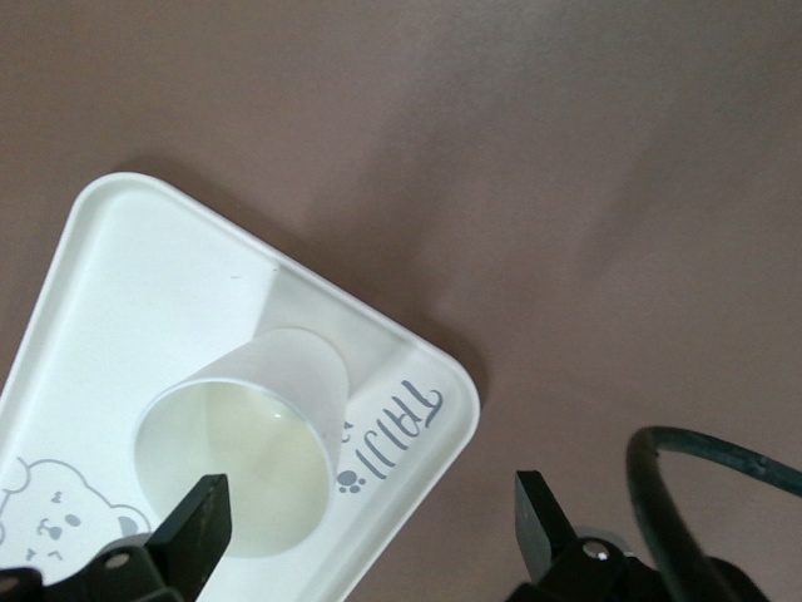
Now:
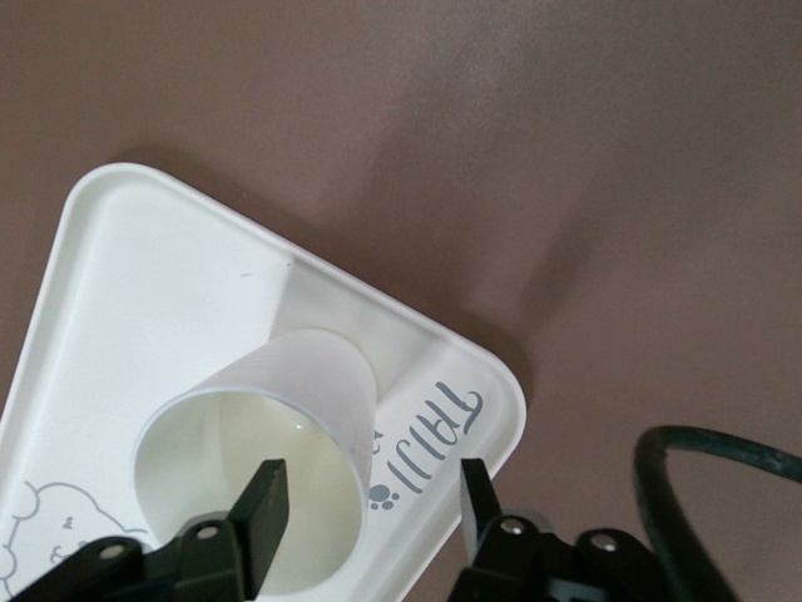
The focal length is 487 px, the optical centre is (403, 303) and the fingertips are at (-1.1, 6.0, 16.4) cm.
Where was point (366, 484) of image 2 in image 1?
[335, 469]
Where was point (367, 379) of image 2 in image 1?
[341, 375]
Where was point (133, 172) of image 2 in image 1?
[136, 180]
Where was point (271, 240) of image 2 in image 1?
[259, 247]
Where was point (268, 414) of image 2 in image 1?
[252, 404]
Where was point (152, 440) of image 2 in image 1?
[149, 423]
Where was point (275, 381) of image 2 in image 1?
[258, 375]
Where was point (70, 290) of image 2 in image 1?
[72, 285]
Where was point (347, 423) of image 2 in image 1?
[320, 414]
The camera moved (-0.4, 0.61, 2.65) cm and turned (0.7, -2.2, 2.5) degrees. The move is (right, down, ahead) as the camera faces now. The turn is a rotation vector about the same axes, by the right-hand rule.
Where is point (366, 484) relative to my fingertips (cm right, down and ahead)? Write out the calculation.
Match in image 1: (335, 469)
Lens distortion: small
With the camera's turn undone = (335, 469) rotated by (-0.7, 2.2, -2.5) degrees = (361, 477)
Disparity in y = 477 - 484 = -7 px, too small to triangulate
Depth: about 15.4 cm
Right of the camera = (x - centre x) * depth / focal length = (366 - 403) * 15.4 / 487 = -1.2 cm
Down from the camera = (y - centre y) * depth / focal length = (484 - 303) * 15.4 / 487 = 5.7 cm
Offset = (right, down, depth) - fingertips = (-1.2, 5.7, 15.4) - (-1.1, 6.0, 16.4) = (-0.1, -0.3, -1.0) cm
Between the fingers? yes
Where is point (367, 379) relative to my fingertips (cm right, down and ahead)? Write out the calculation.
Match in image 1: (341, 375)
Lens distortion: small
With the camera's turn undone = (341, 375) rotated by (-0.7, 2.2, -2.5) degrees = (363, 383)
Disparity in x = 363 - 367 = -4 px, too small to triangulate
Depth: about 21.0 cm
Right of the camera = (x - centre x) * depth / focal length = (367 - 403) * 21.0 / 487 = -1.6 cm
Down from the camera = (y - centre y) * depth / focal length = (379 - 303) * 21.0 / 487 = 3.3 cm
Offset = (right, down, depth) - fingertips = (-1.6, 3.3, 21.0) - (-1.1, 6.0, 16.4) = (-0.5, -2.7, 4.6) cm
Between the fingers? no
